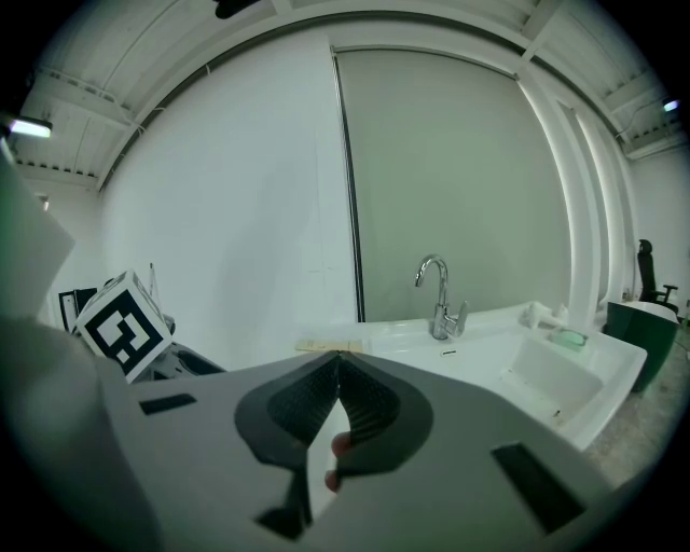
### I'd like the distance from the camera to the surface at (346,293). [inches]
21.0 in.

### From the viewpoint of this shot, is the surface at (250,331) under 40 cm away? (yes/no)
No.

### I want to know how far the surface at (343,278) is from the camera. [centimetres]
53.0 cm.

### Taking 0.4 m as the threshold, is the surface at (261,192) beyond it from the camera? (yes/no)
Yes.

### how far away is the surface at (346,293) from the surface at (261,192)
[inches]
19.2 in.

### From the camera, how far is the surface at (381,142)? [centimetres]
63.6 cm.

